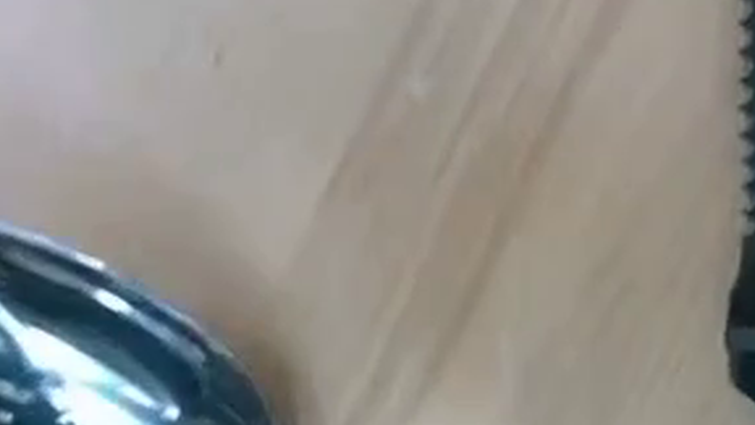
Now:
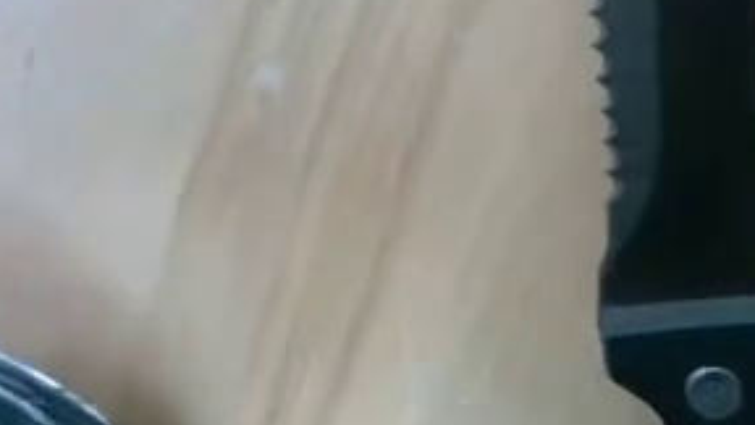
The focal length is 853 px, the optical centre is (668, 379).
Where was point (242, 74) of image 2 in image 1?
[396, 82]
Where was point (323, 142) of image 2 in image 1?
[458, 145]
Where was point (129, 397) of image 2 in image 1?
[258, 357]
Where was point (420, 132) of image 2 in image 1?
[542, 143]
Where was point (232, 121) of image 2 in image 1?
[381, 121]
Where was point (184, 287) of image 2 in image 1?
[319, 261]
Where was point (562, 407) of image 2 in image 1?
[637, 396]
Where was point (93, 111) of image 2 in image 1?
[264, 103]
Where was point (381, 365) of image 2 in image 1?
[481, 345]
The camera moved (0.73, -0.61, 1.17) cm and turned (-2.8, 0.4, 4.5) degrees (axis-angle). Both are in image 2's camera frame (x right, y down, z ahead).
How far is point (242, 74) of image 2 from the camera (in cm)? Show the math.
In image 1: (396, 82)
Lens distortion: small
Corrected for the turn = (396, 82) rotated by (2.8, -0.4, -4.5) degrees = (360, 57)
Parallax in x = 360 - 242 = 118 px
Pixels from centre = 360 - 668 = -308 px
Depth = (focal length · move right - pixels from centre · move ahead) / parallax = (853 · 0.73 - (-308) · 1.17) / 118 = (622.69 - (-360.36)) / 118 = 983.05 / 118 = 8.3 cm
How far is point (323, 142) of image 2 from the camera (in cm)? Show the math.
In image 1: (458, 145)
Lens distortion: small
Corrected for the turn = (458, 145) rotated by (2.8, -0.4, -4.5) degrees = (429, 117)
Parallax in x = 429 - 323 = 106 px
Pixels from centre = 429 - 668 = -239 px
Depth = (focal length · move right - pixels from centre · move ahead) / parallax = (853 · 0.73 - (-239) · 1.17) / 106 = (622.69 - (-279.63)) / 106 = 902.32 / 106 = 8.5 cm
